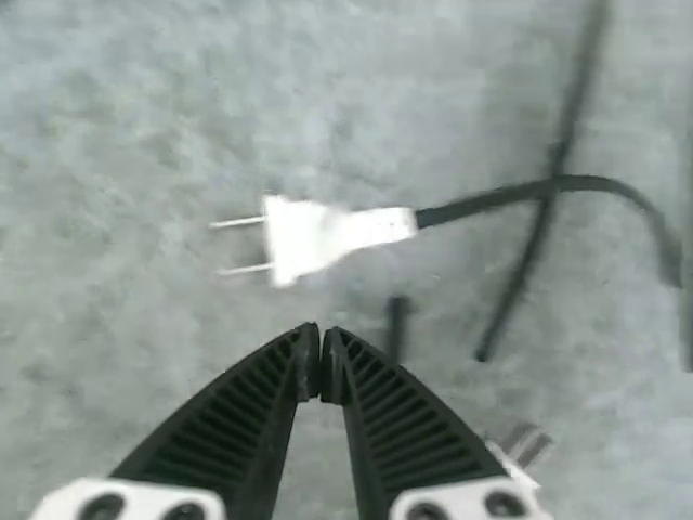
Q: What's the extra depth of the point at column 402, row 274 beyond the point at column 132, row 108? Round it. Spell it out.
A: Three centimetres.
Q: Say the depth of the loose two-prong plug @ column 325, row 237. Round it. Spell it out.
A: Fourteen centimetres.
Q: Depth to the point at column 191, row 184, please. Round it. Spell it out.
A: Thirteen centimetres.
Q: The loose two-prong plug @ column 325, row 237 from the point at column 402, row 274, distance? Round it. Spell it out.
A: Three centimetres.
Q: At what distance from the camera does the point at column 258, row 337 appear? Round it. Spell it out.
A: Fifteen centimetres.
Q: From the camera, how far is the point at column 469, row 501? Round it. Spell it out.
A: Seven centimetres.
